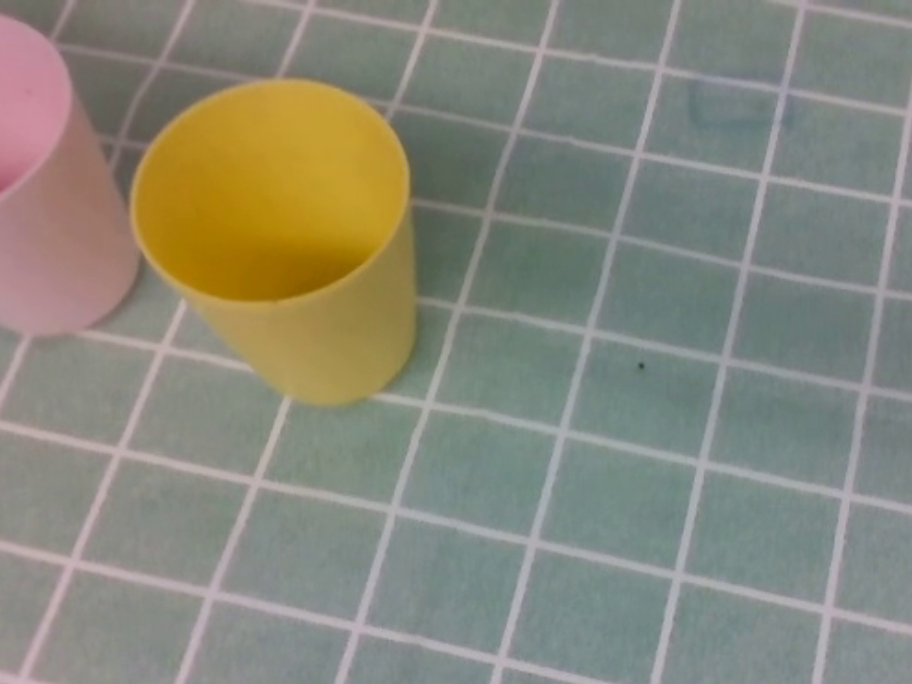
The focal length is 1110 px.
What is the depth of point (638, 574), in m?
0.359
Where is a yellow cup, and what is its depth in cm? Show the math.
Position in the image: (273, 192)
Edge pixels: (188, 111), (411, 342)
Apparent span = sqrt((411 - 188)^2 + (342 - 111)^2) = 321 px
True span: about 9.6 cm
Depth = focal length * true span / apparent span = 1110 * 9.6 / 321 = 33.2 cm
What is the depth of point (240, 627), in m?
0.356
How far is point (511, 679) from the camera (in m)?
0.347
